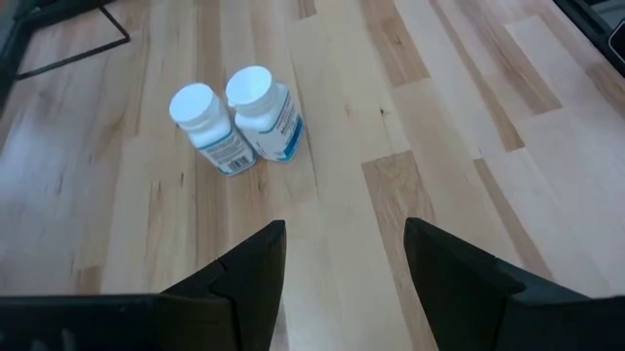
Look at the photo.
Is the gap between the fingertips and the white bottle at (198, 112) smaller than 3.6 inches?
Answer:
no
